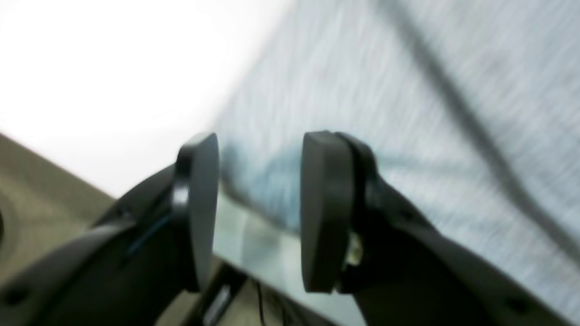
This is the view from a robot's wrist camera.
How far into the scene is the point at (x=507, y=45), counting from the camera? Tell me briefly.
Looks like 23.0 cm.

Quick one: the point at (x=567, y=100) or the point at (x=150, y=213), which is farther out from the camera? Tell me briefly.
The point at (x=567, y=100) lies farther out.

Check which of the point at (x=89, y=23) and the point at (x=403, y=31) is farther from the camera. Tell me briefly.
Probably the point at (x=403, y=31).

